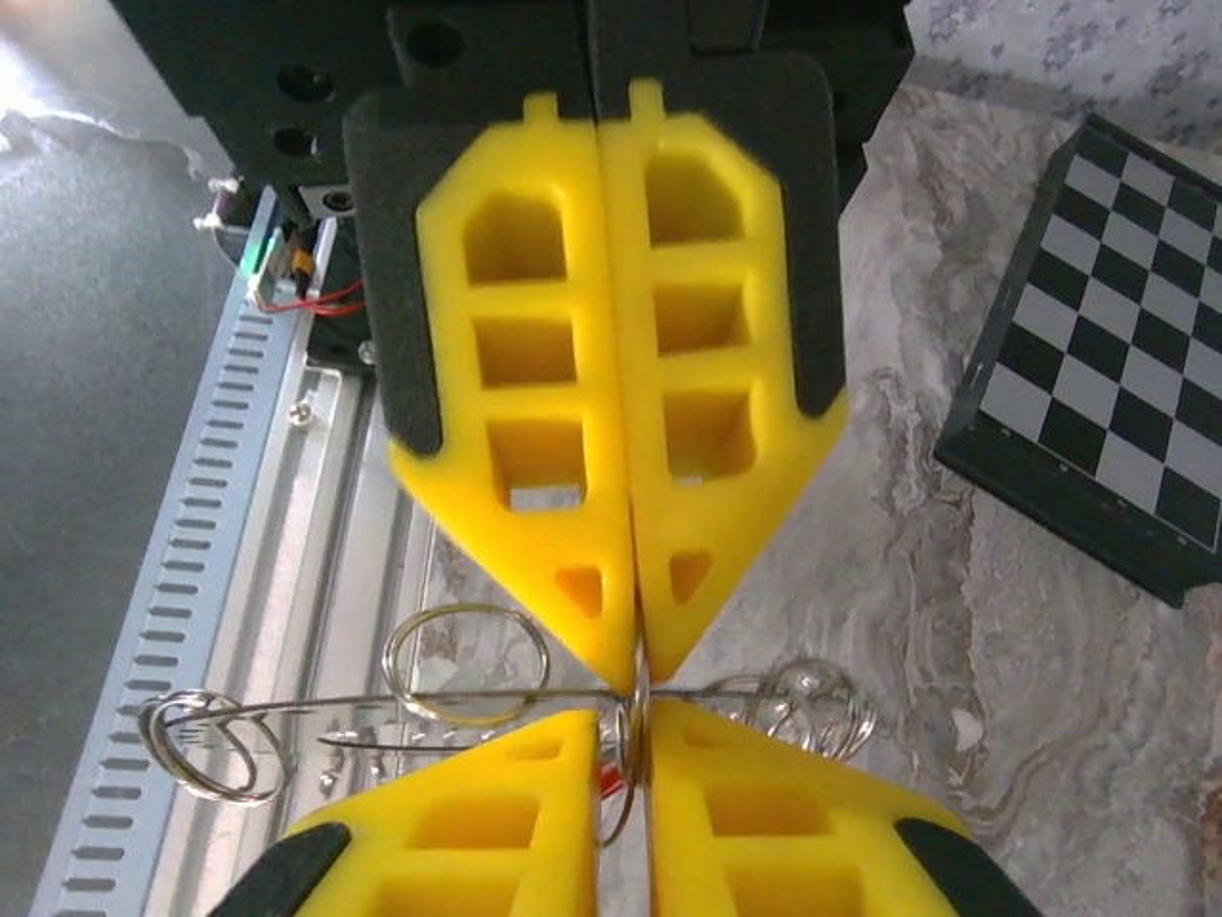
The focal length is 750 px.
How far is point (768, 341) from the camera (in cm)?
8.1
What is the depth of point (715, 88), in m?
0.079
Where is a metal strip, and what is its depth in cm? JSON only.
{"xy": [117, 810], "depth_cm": 30.5}
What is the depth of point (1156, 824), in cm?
39.6
